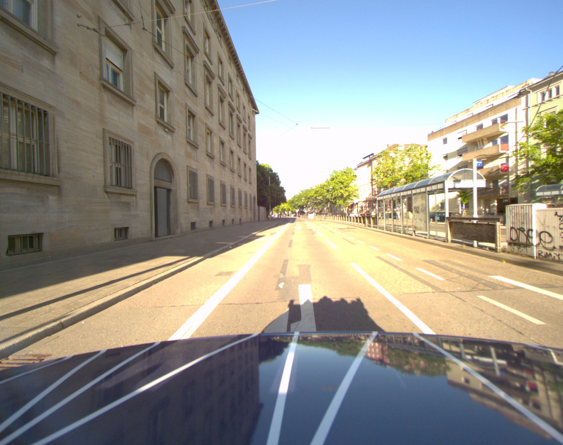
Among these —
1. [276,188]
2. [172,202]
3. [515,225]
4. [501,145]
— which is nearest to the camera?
[515,225]

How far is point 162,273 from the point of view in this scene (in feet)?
22.4

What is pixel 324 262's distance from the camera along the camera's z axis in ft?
25.3

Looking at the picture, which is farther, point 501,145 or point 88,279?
point 501,145

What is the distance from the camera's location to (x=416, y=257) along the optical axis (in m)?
7.66

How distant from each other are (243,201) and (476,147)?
3508 cm

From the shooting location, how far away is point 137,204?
439 inches

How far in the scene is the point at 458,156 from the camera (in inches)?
1380

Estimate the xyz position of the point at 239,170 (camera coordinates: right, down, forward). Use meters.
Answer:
(-5.34, -6.85, 30.48)

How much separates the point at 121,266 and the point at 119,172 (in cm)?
522

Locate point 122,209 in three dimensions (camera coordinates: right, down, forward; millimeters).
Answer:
(-6695, -549, 10266)

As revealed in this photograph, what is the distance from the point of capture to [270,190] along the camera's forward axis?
53.5m

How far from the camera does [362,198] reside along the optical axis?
66107 mm

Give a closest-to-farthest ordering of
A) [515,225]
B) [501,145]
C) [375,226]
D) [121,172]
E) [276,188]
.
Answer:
[515,225], [121,172], [375,226], [501,145], [276,188]

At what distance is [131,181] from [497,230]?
13.9 m

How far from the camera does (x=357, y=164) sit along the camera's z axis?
222ft

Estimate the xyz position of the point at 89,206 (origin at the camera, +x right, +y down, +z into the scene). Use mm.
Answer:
(-6824, -595, 8744)

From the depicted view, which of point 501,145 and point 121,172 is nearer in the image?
point 121,172

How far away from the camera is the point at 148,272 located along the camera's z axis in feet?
22.3

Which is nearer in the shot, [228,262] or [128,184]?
[228,262]

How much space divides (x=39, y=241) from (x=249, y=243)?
8.31 m

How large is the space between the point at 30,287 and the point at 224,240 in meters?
8.82

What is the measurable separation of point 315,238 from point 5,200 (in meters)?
12.5
